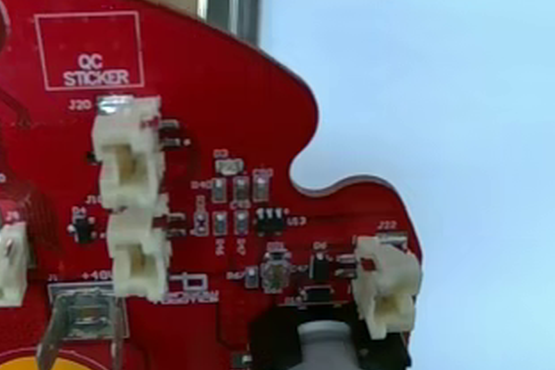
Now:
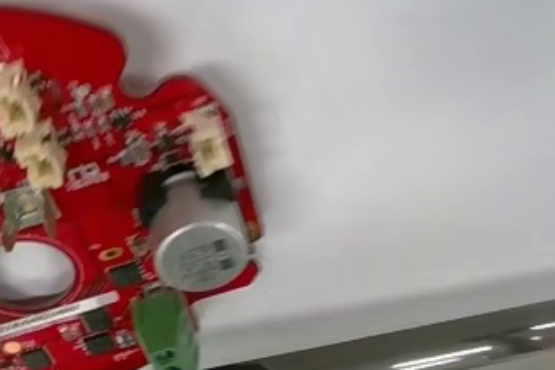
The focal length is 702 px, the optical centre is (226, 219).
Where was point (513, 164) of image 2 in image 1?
out of view
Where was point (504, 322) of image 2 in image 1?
out of view
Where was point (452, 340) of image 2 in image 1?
out of view
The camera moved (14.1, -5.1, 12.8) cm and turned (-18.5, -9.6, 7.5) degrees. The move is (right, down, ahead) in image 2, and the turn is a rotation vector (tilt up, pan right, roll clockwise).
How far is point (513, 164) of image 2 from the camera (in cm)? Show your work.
In image 1: out of view, so can't triangulate
Depth ≈ 14.2 cm
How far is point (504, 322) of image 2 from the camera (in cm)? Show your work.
In image 1: out of view, so can't triangulate
Depth ≈ 16.3 cm
